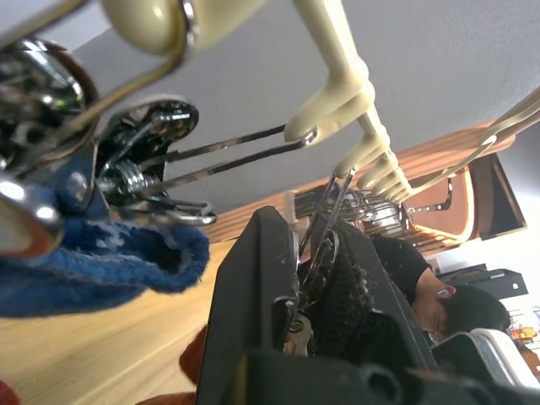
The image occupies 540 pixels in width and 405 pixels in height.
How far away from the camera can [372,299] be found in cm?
6.3

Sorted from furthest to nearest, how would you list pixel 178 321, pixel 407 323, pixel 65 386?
pixel 178 321, pixel 65 386, pixel 407 323

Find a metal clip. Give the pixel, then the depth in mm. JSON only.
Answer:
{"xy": [325, 254], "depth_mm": 77}

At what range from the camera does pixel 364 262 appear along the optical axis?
0.072 meters

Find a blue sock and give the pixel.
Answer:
(94, 262)

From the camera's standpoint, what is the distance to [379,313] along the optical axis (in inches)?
2.41

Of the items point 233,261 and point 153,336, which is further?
point 153,336

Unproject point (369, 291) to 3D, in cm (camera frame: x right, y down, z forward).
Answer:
(1.9, 1.7, 6.5)

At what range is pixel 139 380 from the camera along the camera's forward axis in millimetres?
295

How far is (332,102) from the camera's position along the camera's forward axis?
82mm

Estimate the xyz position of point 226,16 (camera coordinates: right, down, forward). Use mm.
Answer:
(-9, -41, 71)

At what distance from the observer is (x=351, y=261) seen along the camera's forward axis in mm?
71

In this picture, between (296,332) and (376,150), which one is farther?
(376,150)

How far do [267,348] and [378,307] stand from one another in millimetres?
22

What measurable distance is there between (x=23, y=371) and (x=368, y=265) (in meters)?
0.265

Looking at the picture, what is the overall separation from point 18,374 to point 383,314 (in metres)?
0.267

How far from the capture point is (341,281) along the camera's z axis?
0.071m

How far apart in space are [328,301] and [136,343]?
296mm

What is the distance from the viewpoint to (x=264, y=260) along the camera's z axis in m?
0.068
